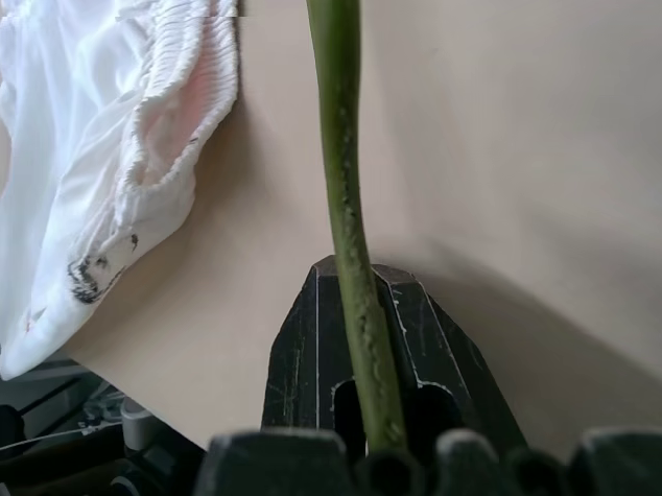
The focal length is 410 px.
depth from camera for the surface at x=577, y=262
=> 82 mm
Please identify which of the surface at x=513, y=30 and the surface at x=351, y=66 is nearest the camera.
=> The surface at x=351, y=66
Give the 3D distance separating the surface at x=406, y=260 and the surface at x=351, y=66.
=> 55 mm
